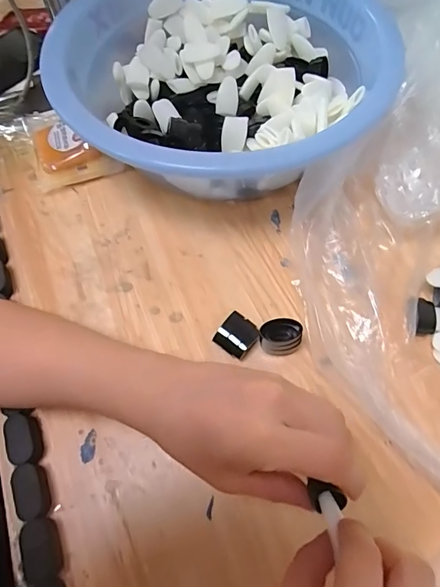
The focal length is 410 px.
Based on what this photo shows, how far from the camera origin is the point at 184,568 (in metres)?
0.298

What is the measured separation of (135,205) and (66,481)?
0.266 m

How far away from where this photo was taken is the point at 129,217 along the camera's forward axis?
43.4 centimetres

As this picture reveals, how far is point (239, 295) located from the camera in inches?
15.39

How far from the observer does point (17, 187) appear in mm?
453

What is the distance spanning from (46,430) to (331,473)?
0.791 ft

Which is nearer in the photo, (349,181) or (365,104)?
(365,104)

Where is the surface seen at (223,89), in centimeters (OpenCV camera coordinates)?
(0.5, -24.7, 47.1)

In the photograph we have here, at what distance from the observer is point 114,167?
44.7 cm

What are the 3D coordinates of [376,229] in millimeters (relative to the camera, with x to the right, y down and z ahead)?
(151, -62, 379)

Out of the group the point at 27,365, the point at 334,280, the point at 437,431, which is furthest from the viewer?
the point at 334,280

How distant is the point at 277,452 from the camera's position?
0.649ft

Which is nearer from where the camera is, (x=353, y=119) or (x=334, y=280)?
(x=353, y=119)

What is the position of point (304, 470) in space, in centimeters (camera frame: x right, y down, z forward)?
(4.1, 8.3, 19.8)

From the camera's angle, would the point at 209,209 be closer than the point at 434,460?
No

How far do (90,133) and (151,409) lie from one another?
0.228 metres

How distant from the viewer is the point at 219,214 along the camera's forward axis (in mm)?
429

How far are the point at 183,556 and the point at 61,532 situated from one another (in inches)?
3.50

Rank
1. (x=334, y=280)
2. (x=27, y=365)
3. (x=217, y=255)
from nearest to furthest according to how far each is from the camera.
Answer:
(x=27, y=365), (x=334, y=280), (x=217, y=255)

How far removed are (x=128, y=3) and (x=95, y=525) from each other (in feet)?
1.738

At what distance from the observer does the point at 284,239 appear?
40.9 cm

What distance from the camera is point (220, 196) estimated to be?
402 mm

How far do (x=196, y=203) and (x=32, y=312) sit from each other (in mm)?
202
